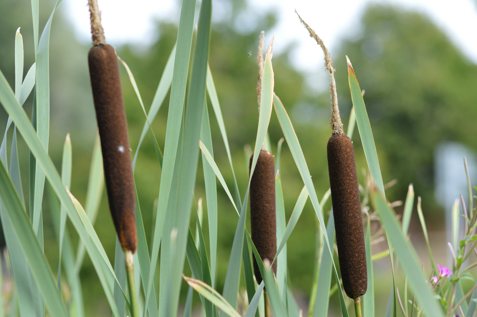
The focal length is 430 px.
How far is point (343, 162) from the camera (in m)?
0.39
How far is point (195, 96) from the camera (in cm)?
31.8
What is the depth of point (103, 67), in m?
0.31
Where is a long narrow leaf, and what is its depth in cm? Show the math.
Position in the image: (259, 142)
Edges: (228, 300), (272, 39)
Apparent span = sqrt((272 - 228)**2 + (300 - 39)**2) = 265 px
Physical span ~ 23.4 cm
Distance from the camera = focal length * physical span / apparent span = 430 * 23.4 / 265 = 38.0 cm
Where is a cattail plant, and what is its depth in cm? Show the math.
Position in the image: (344, 196)
Edges: (299, 15), (358, 315)
Apparent span = sqrt((358 - 299)**2 + (315 - 15)**2) = 306 px
Physical span ~ 27.6 cm
Distance from the camera = focal length * physical span / apparent span = 430 * 27.6 / 306 = 38.8 cm
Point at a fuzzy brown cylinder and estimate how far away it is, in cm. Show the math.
Position in the image: (113, 141)
Edges: (100, 44), (129, 250)
Apparent span = sqrt((129 - 100)**2 + (250 - 44)**2) = 208 px
Physical span ~ 15.1 cm
Distance from the camera = focal length * physical span / apparent span = 430 * 15.1 / 208 = 31.2 cm
